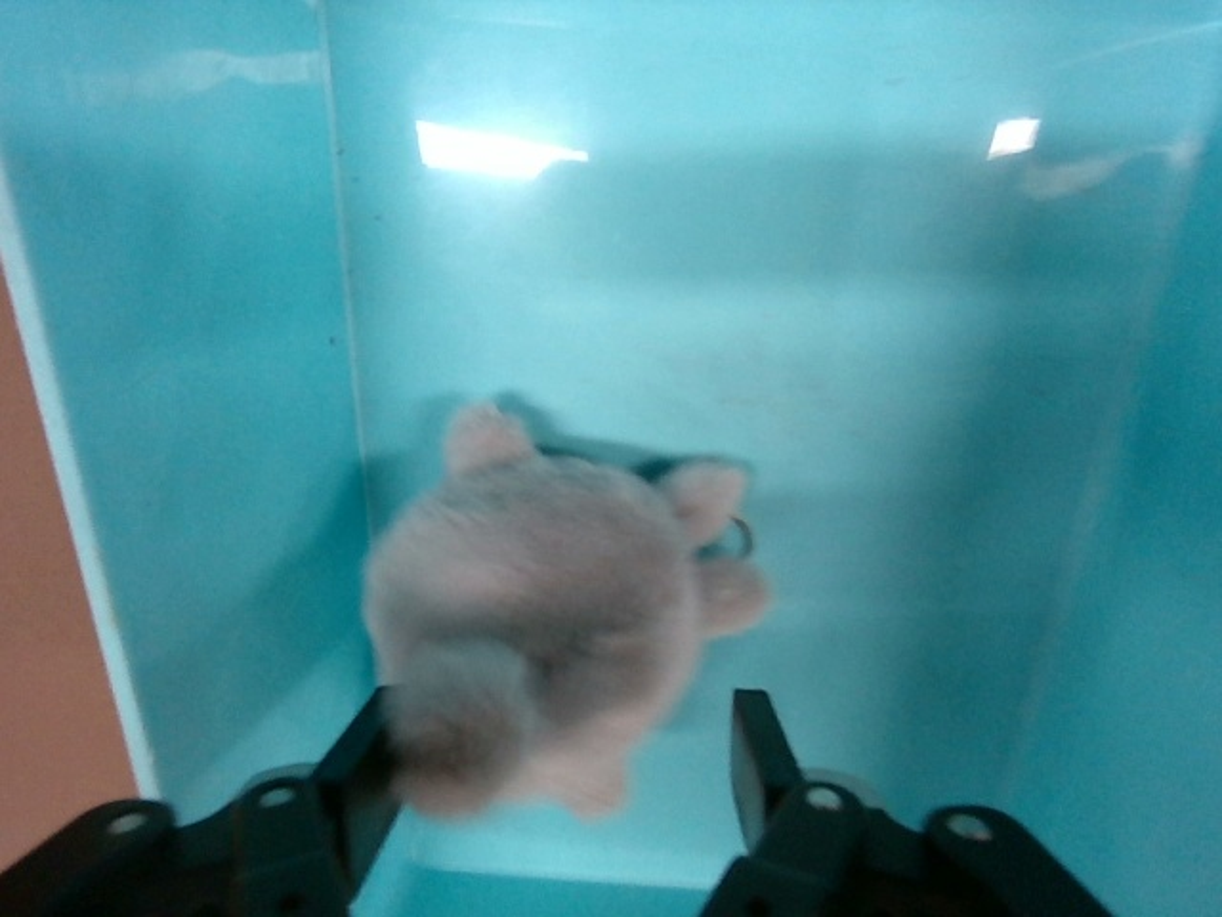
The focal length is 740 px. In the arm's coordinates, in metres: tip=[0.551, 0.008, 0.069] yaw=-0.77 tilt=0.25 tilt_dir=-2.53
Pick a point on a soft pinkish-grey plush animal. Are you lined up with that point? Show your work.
Soft pinkish-grey plush animal: pixel (545, 631)
Going straight down, the gripper lands at: (570, 746)
Gap right in the image ≈ -0.005 m
Gap up in the image ≈ 0.024 m
Image right, in the arm's axes = (cos(yaw), sin(yaw)) = (cos(-0.77), sin(-0.77)) = (0.718, -0.696)
Image up, in the arm's axes = (-sin(yaw), cos(yaw)) = (0.696, 0.718)
Move = gap right * image right + gap up * image up = -0.005 * (0.718, -0.696) + 0.024 * (0.696, 0.718) = (0.013, 0.021) m
Goal = tip + move = (0.551, 0.008) + (0.013, 0.021) = (0.564, 0.029) m
Length of the move = sqrt(0.013^2 + 0.021^2) = 0.025 m
Lined up (within 0.02 m)? 0.025 >= 0.02, so no
